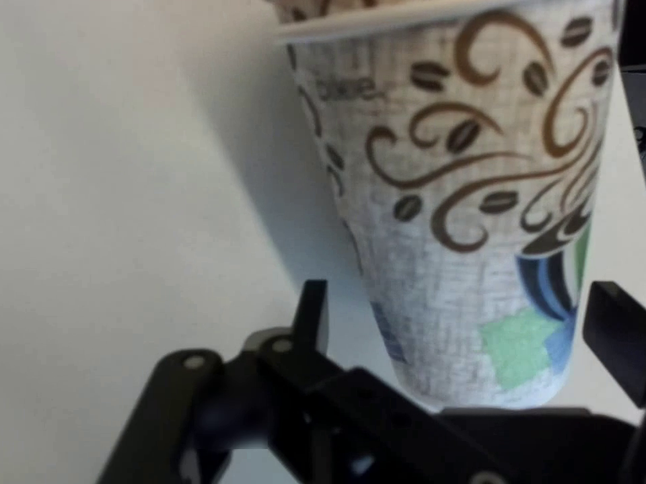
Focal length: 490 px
Can you tell me whether the cup at (x=459, y=202) or the point at (x=173, y=155) is closer to the camera? cup at (x=459, y=202)
Can you tell me whether the point at (x=596, y=435) or the point at (x=237, y=50) is closer to the camera? point at (x=596, y=435)
Can you tell me whether the point at (x=320, y=384) or the point at (x=21, y=411) is closer to the camera? point at (x=320, y=384)
Can you tell me whether the point at (x=126, y=127) or the point at (x=508, y=197) is closer to the camera? point at (x=508, y=197)
